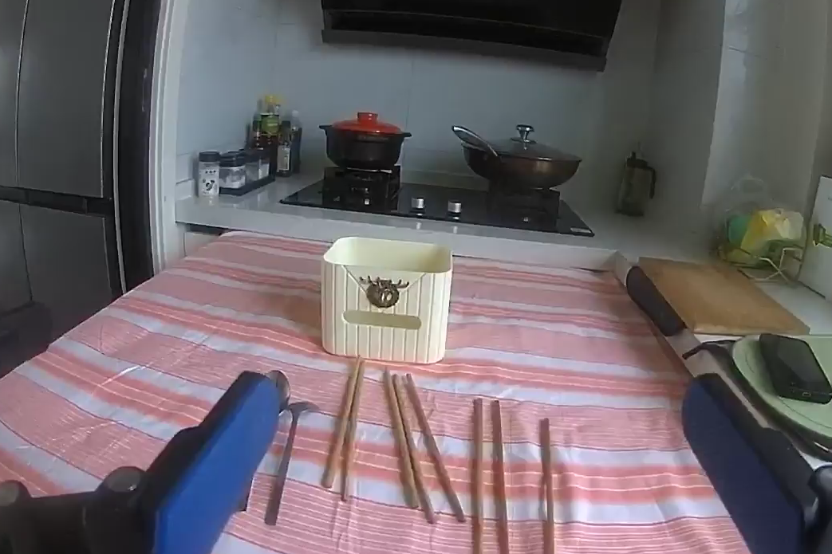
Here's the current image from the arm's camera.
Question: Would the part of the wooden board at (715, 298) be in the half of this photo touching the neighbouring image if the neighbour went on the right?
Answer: Yes

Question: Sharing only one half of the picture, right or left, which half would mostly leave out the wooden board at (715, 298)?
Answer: Left

